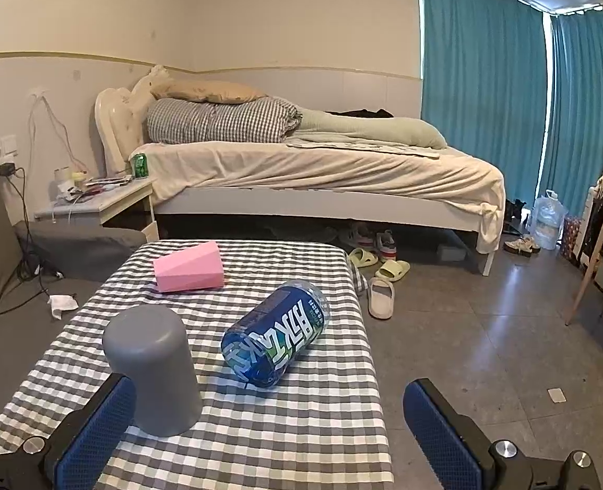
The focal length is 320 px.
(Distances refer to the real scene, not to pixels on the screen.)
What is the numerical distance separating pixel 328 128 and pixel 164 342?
1.92 m

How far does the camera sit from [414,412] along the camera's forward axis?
0.09m

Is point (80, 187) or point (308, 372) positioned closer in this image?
point (308, 372)

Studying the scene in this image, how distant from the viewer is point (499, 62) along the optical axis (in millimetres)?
2431

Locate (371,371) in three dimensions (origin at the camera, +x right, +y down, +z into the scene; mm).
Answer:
(77, 132, 319)

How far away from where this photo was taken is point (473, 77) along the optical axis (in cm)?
253.9

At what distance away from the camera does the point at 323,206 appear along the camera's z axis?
1541 millimetres

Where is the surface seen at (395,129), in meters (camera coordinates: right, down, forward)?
(0.609, -0.743, 1.912)

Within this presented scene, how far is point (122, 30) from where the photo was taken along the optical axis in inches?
57.11

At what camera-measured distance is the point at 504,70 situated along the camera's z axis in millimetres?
2456

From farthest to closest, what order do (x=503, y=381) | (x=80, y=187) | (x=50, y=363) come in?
(x=80, y=187) → (x=503, y=381) → (x=50, y=363)

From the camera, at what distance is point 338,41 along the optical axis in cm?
251.6

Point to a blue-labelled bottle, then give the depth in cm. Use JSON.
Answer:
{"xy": [274, 334], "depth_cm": 27.8}

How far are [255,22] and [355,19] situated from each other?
903 millimetres

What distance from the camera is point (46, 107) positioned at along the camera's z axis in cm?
100.1

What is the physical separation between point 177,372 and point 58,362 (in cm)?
20.4

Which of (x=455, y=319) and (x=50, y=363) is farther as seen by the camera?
(x=455, y=319)

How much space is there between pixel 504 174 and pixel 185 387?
3587mm
